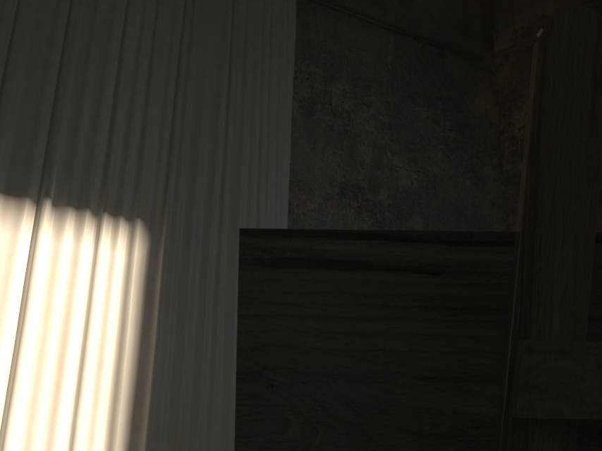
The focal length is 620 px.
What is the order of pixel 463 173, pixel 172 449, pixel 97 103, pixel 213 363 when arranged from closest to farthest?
pixel 172 449, pixel 213 363, pixel 97 103, pixel 463 173

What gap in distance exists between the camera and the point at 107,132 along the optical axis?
25.6 ft

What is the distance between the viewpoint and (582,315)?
1.26 ft

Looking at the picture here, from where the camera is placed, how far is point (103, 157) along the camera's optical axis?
7669mm

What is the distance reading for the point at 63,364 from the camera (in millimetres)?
6514

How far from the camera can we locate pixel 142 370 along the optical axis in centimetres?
686

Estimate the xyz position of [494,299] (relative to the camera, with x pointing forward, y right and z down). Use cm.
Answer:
(40, 13, 5)

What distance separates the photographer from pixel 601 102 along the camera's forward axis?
1.33ft

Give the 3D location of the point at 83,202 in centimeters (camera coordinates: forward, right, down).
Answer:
(730, -251, -26)

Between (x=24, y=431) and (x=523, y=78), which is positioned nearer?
(x=24, y=431)

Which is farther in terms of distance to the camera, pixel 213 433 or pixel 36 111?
pixel 36 111

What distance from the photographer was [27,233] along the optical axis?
6935mm

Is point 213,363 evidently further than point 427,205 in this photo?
No

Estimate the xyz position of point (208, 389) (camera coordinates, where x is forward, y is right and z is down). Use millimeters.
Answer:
(7043, -1073, 1906)

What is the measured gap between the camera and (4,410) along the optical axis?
20.2ft

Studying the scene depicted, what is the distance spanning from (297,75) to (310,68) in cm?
29

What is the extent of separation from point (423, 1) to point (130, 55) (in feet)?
18.1

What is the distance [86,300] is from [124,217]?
1103 mm

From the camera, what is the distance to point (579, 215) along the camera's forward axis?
15.5 inches

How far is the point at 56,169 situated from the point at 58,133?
44 cm

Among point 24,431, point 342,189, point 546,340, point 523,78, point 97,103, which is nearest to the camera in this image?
point 546,340

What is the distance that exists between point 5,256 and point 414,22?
301 inches

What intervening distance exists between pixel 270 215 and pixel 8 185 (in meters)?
3.12
